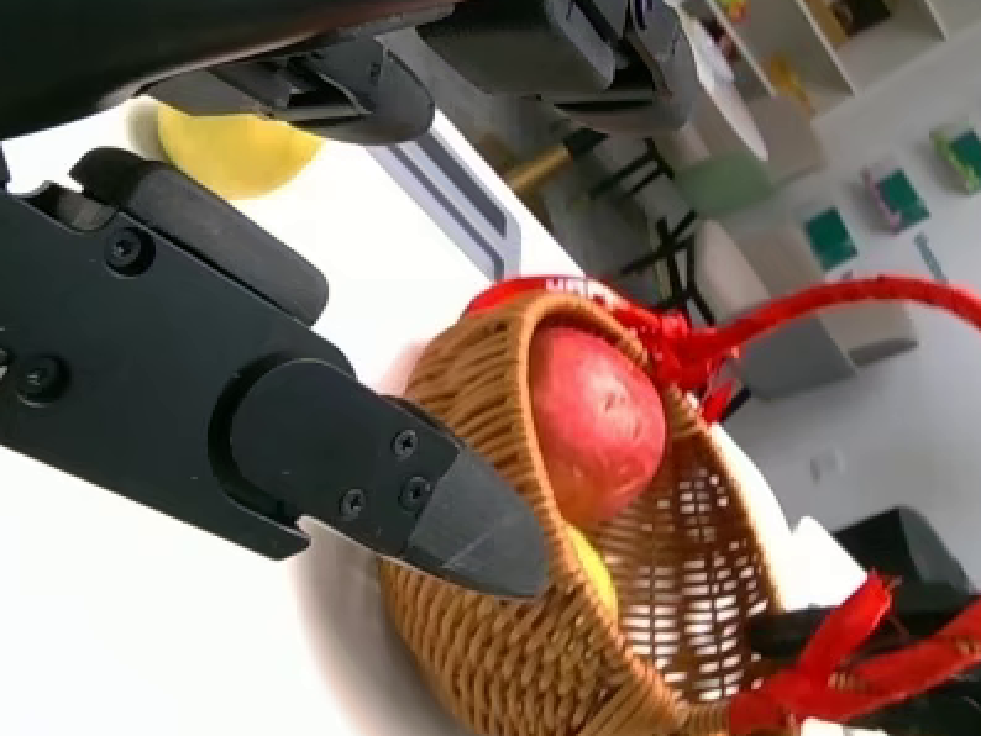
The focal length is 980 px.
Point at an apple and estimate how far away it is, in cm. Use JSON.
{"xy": [594, 416], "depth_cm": 33.8}
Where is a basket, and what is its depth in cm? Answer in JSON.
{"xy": [618, 660], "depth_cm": 26.2}
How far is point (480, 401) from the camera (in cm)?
29.8
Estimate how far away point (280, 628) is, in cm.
28.5
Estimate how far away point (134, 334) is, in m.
0.089
